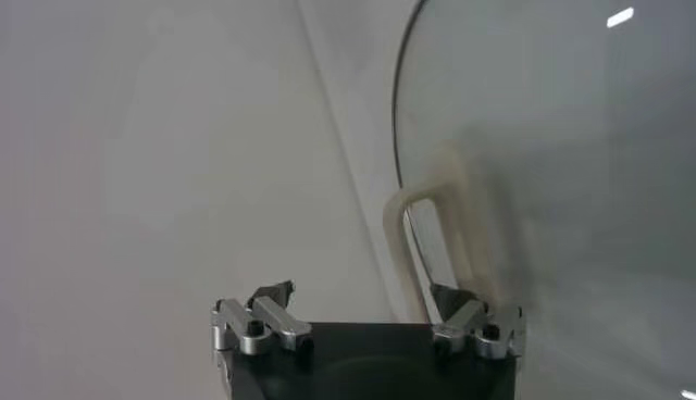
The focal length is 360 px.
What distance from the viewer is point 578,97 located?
0.474 feet

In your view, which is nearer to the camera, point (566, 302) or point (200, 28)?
point (566, 302)

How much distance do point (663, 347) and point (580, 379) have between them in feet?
0.23

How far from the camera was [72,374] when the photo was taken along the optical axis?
0.49 m

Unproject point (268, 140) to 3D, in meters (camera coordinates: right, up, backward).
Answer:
(-0.117, 0.087, -0.515)

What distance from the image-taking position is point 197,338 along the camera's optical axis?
514 mm

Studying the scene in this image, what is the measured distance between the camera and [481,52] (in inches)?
7.39

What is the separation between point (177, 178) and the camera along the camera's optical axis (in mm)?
495

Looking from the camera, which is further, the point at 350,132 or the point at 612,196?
the point at 350,132

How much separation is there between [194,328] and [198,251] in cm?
11.2

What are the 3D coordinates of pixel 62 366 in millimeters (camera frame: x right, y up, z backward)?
(-393, -226, -484)

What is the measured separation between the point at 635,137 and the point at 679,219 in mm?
32

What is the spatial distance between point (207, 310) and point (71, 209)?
22.5 centimetres

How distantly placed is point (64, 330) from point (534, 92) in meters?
0.61

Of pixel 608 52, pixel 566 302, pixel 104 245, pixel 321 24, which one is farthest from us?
pixel 104 245

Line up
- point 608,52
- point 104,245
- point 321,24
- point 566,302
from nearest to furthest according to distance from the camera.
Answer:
point 608,52 → point 566,302 → point 321,24 → point 104,245

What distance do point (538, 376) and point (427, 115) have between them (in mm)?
197

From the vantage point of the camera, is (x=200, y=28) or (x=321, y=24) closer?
(x=321, y=24)

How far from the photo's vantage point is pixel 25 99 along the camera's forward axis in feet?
1.49

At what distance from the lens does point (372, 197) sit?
465mm

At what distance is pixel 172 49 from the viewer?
483mm

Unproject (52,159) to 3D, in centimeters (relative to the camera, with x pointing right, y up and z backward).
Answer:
(-39.0, 5.6, -46.5)

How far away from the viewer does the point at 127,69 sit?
474mm
